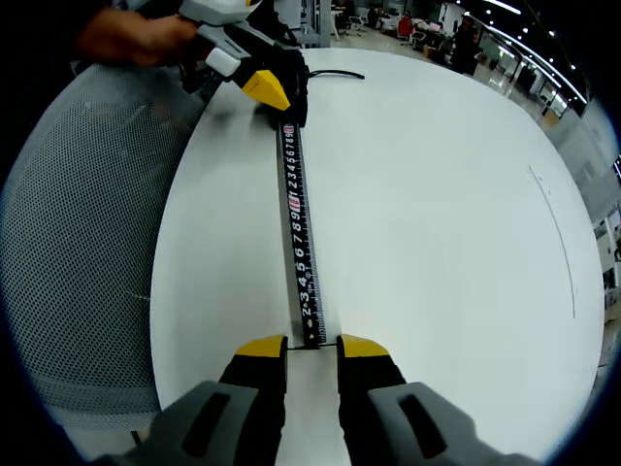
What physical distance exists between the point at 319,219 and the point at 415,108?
25.3cm

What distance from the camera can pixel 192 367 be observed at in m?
0.118

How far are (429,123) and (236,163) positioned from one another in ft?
0.861

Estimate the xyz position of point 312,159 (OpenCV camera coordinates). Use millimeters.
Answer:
(-1, -79, 191)

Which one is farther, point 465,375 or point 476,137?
point 476,137

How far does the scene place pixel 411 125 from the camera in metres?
0.219

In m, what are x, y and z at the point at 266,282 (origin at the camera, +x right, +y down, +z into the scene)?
(-0.035, 0.031, 0.146)

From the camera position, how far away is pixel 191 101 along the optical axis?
0.757ft

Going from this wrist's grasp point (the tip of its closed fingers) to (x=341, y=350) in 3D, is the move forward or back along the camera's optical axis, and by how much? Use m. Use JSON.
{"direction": "back", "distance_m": 0.034}

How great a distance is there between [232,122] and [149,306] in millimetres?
237

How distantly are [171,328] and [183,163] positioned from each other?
184 mm

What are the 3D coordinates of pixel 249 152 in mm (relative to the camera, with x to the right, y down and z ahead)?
(-68, -93, 198)

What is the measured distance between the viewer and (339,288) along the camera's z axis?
0.470 feet

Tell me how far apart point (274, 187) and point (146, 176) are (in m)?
0.157

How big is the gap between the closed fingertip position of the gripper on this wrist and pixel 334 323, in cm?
1.4

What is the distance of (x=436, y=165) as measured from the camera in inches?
7.53

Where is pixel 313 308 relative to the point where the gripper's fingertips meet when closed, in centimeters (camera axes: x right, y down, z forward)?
(-0.4, -1.5, 0.9)

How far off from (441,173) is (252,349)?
23.6 centimetres

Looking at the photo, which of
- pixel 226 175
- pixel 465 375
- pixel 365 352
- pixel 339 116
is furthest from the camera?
pixel 339 116

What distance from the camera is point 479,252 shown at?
151 millimetres

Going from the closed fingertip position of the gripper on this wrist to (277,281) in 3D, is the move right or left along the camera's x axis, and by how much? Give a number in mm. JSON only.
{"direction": "left", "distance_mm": 31}

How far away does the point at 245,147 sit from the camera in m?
0.202

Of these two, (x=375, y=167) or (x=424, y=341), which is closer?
(x=424, y=341)

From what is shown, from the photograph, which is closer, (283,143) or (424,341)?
(424,341)

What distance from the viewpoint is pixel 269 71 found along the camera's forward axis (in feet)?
0.487

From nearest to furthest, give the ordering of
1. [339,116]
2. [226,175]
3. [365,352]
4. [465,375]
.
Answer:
1. [365,352]
2. [465,375]
3. [226,175]
4. [339,116]

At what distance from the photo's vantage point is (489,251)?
15.1 cm
